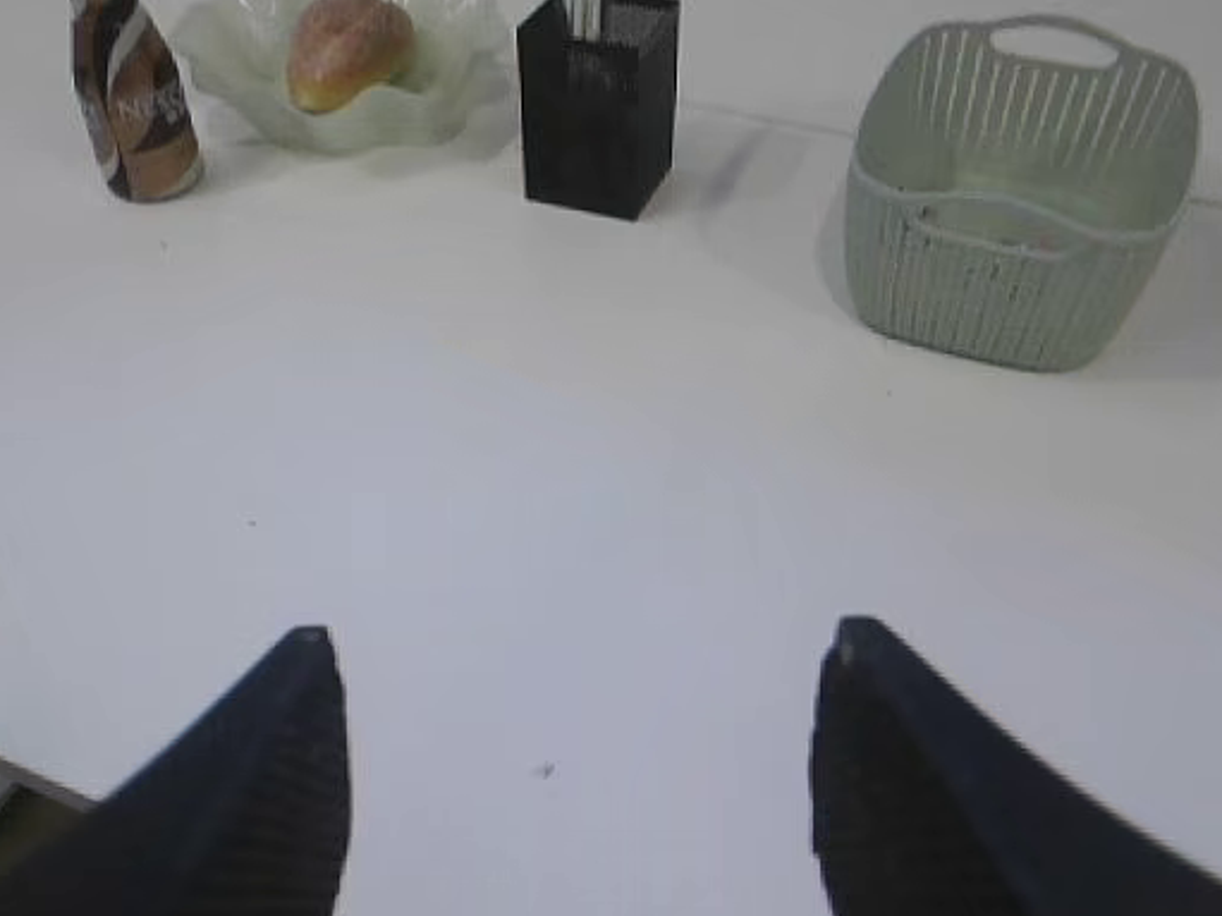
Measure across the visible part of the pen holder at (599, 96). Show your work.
Real span ≈ 8.9 cm
Edges: (522, 100), (675, 106)
Apparent span = √((675 − 522)² + (106 − 100)²) = 153 px
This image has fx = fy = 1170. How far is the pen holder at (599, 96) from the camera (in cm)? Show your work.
Depth = focal length × real span / apparent span = 1170 × 8.9 / 153 = 68.1 cm
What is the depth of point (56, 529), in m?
0.509
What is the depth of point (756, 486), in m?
0.522
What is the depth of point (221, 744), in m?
0.092
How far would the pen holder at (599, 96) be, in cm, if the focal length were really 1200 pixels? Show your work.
Depth = focal length × real span / apparent span = 1200 × 8.9 / 153 = 69.8 cm
